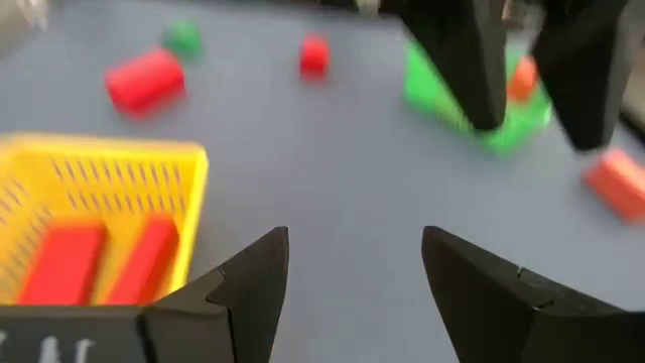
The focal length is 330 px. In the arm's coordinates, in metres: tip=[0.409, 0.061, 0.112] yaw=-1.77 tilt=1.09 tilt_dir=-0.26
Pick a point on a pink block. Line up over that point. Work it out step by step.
Pink block: pixel (522, 75)
Where the gripper would land: (322, 339)
Gap right in the image ≈ 0.204 m
Gap up in the image ≈ 0.250 m
Image right, in the arm's axes = (cos(yaw), sin(yaw)) = (cos(-1.77), sin(-1.77)) = (-0.198, -0.980)
Image up, in the arm's axes = (-sin(yaw), cos(yaw)) = (0.980, -0.198)
Move = gap right × image right + gap up × image up = 0.204 × (-0.198, -0.980) + 0.250 × (0.980, -0.198) = (0.205, -0.249) m
Target = tip + move = (0.409, 0.061) + (0.205, -0.249) = (0.614, -0.188) m
Length of the move = √(0.205² + (-0.249)²) = 0.323 m
Lined up before the move (within 0.02 m)? 0.323 ≥ 0.02, so no
